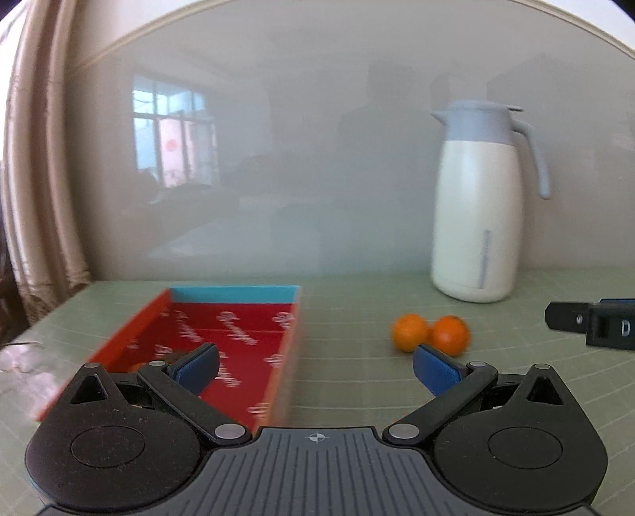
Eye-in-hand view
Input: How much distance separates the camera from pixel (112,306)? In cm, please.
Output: approximately 41.9 cm
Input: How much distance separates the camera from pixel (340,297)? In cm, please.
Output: approximately 41.7 cm
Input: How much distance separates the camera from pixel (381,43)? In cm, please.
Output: approximately 36.1 cm
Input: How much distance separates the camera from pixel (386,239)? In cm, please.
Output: approximately 47.8 cm
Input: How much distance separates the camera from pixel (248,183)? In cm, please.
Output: approximately 47.6 cm
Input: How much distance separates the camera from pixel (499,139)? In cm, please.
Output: approximately 28.9 cm
